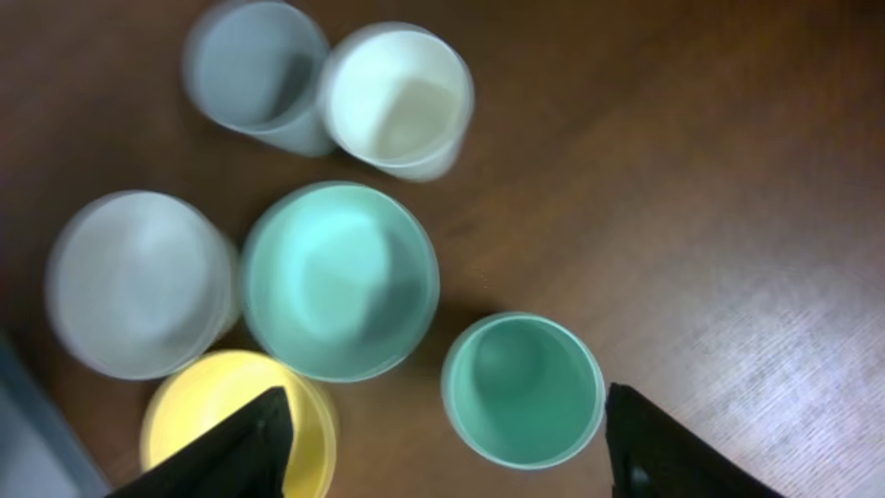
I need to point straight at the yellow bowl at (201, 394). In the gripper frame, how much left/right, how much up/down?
Left: 16.2 cm / down: 14.6 cm.
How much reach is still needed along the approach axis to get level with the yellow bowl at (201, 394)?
16.1 cm.
